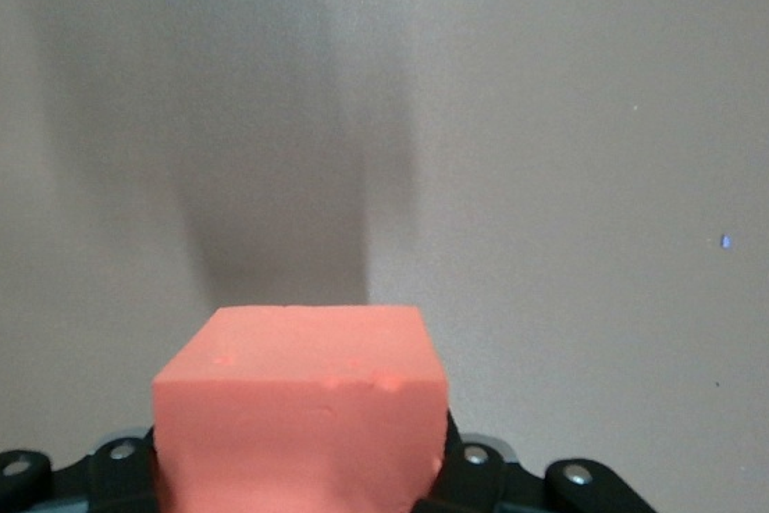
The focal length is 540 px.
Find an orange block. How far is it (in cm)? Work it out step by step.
Pixel: (302, 414)
Opposite edges: (155, 424), (445, 424)
Apparent span = 445 - 155 = 290 px
Actual span: about 6.1 cm
Distance = focal length * actual span / apparent span = 540 * 6.1 / 290 = 11.4 cm
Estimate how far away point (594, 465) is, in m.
0.107
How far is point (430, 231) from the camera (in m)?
0.229
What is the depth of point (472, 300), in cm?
23.4
